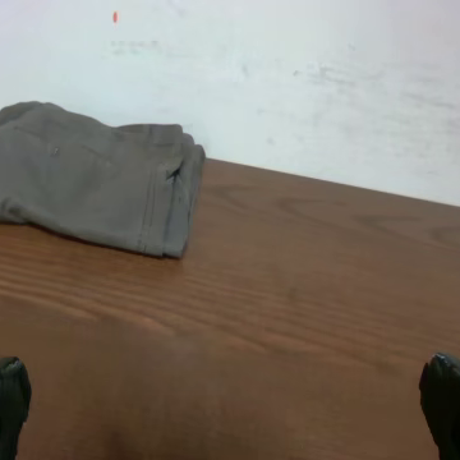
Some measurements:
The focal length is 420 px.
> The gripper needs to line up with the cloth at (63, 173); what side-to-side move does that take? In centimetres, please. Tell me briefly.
17.1 centimeters left or so.
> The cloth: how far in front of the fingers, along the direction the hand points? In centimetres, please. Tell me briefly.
34.3 centimeters ahead.
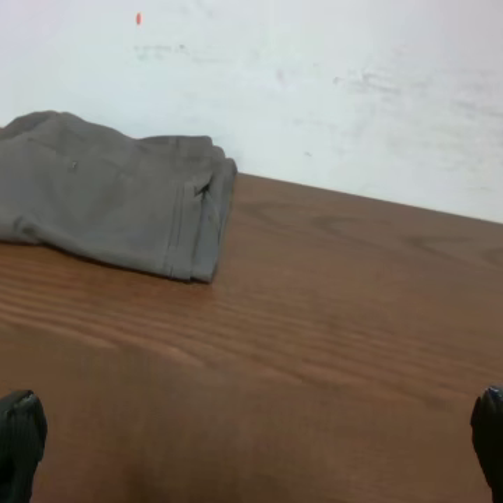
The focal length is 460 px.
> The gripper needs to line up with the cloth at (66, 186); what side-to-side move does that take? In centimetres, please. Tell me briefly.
18.4 centimeters left or so.
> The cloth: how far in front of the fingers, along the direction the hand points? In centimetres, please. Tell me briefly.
34.0 centimeters ahead.
